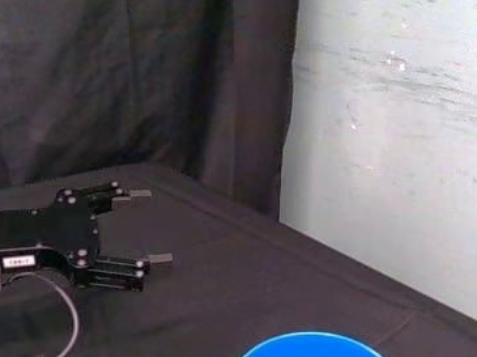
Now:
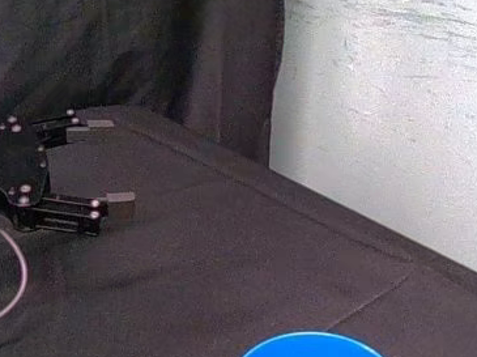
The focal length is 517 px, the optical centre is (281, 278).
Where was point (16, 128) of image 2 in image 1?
[71, 200]
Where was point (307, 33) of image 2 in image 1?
[313, 97]
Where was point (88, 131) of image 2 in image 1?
[130, 200]
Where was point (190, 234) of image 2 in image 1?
[212, 285]
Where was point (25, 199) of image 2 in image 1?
[82, 262]
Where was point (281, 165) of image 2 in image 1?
[290, 217]
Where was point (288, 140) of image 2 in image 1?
[295, 192]
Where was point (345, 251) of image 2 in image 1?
[352, 300]
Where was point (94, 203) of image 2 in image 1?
[139, 263]
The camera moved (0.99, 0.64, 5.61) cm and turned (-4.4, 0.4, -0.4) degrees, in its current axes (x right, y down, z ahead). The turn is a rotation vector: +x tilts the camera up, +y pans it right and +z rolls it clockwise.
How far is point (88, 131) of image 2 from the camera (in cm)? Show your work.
In image 1: (130, 200)
Lens distortion: small
Corrected for the turn = (130, 200) rotated by (4.4, -0.4, 0.4) degrees = (124, 158)
Disparity in x = 124 - 88 = 36 px
Pixels from centre = 124 - 281 = -157 px
Depth = (focal length * move right - pixels from centre * move ahead) / disparity = (517 * 0.99 - (-157) * 5.61) / 36 = (511.83 - (-880.77)) / 36 = 1392.6 / 36 = 38.7 cm
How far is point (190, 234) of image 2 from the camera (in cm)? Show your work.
In image 1: (212, 285)
Lens distortion: small
Corrected for the turn = (212, 285) rotated by (4.4, -0.4, 0.4) degrees = (208, 245)
Disparity in x = 208 - 190 = 18 px
Pixels from centre = 208 - 281 = -73 px
Depth = (focal length * move right - pixels from centre * move ahead) / disparity = (517 * 0.99 - (-73) * 5.61) / 18 = (511.83 - (-409.53)) / 18 = 921.36 / 18 = 51.2 cm
